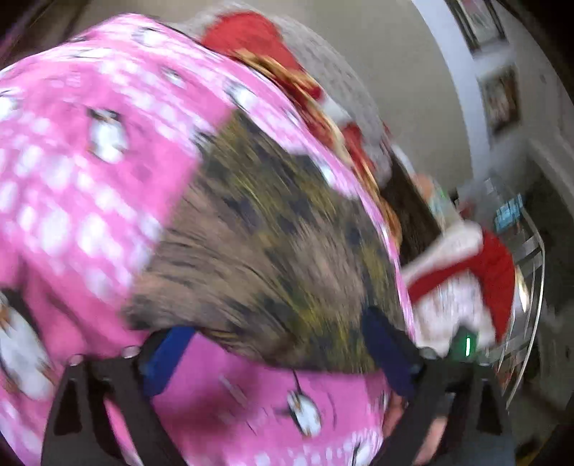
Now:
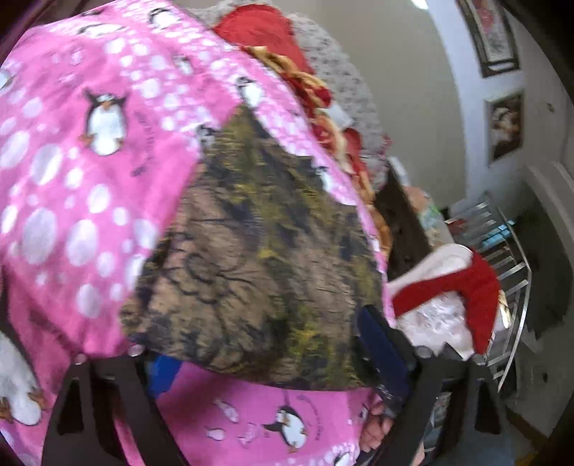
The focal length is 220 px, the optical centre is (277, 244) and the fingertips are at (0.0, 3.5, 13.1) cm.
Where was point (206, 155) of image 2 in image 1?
[203, 157]
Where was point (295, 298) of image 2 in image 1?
[301, 286]
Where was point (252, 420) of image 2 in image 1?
[264, 405]
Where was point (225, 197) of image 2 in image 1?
[223, 193]
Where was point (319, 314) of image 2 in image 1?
[325, 300]
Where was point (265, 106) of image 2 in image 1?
[259, 109]
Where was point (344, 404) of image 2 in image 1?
[362, 387]
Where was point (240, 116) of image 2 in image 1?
[235, 120]
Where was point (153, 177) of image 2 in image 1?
[154, 178]
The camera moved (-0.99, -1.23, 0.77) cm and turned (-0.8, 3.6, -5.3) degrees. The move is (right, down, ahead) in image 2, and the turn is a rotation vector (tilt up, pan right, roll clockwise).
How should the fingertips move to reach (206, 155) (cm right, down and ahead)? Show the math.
In image 1: (203, 157)
Lens distortion: too large to triangulate
Depth by eye ~ 15.1 cm
Right of the camera ~ -5.4 cm
Down from the camera ~ -6.8 cm
Offset = (right, down, depth) - fingertips = (-5.4, -6.8, 15.1) - (0.0, 3.5, 13.1) = (-5.4, -10.3, 2.0) cm
Between the fingers? no
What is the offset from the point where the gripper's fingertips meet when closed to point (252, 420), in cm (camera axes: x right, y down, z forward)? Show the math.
In image 1: (264, 405)
Lens distortion: too large to triangulate
Depth by eye ~ 11.1 cm
Right of the camera ~ -1.6 cm
Down from the camera ~ 11.7 cm
Offset = (right, down, depth) - fingertips = (-1.6, 11.7, 11.1) - (0.0, 3.5, 13.1) = (-1.6, 8.2, -2.0) cm
Between the fingers? no
